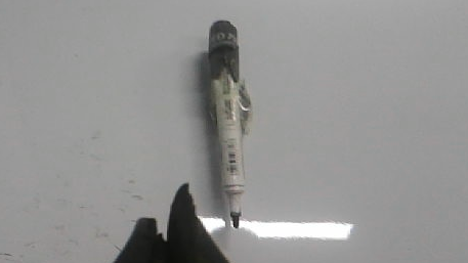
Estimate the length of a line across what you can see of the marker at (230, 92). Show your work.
Actual size ≈ 13.4 cm
Opposite edges: (225, 20), (239, 221)
Size in the image = sqrt((239 - 225)^2 + (221 - 20)^2) = 201 px
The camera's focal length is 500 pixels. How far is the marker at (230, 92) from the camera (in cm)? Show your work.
Depth = focal length * actual size / size in the image = 500 * 13.4 / 201 = 33.3 cm
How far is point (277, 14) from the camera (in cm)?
36.9
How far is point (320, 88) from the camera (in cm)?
35.9
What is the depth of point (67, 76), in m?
0.35
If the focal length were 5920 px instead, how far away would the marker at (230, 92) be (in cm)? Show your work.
Depth = focal length * actual size / size in the image = 5920 * 13.4 / 201 = 394.7 cm
